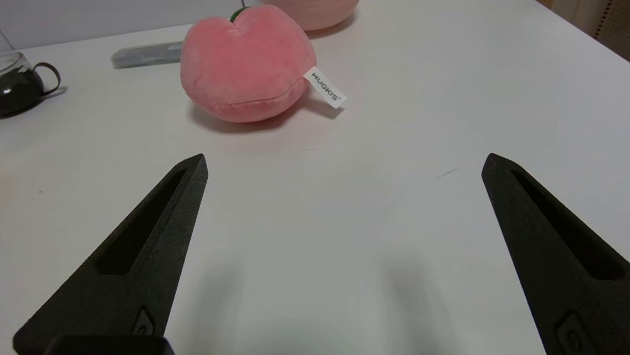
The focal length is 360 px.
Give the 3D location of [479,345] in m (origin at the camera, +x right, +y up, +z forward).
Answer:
(0.081, -0.082, 0.175)

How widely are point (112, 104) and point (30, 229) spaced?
0.609 feet

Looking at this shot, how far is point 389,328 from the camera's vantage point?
187 millimetres

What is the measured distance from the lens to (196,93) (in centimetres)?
30.9

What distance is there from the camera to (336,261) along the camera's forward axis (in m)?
0.22

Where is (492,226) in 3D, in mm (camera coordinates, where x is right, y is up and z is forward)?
(111, -31, 225)

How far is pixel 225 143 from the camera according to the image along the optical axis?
1.075 ft

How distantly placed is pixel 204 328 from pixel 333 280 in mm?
77

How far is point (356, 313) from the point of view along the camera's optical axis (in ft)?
0.64

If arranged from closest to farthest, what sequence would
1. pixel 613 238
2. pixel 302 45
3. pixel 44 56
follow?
pixel 613 238, pixel 302 45, pixel 44 56

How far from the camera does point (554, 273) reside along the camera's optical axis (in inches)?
3.11

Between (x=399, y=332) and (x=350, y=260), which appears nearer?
(x=399, y=332)

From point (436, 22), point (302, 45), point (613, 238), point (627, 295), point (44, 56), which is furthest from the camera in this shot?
point (44, 56)

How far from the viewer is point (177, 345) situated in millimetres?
194

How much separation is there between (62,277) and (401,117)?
28.7 centimetres

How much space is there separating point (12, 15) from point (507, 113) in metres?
0.73

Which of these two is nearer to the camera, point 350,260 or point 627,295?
point 627,295

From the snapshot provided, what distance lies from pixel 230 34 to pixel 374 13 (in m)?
0.28

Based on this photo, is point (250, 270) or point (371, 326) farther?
point (250, 270)

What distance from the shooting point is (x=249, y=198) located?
0.889ft

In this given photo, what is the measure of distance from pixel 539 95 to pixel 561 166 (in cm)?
9.5

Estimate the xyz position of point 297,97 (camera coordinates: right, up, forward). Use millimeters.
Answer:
(-16, 72, 323)

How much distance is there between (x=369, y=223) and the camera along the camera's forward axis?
0.784ft
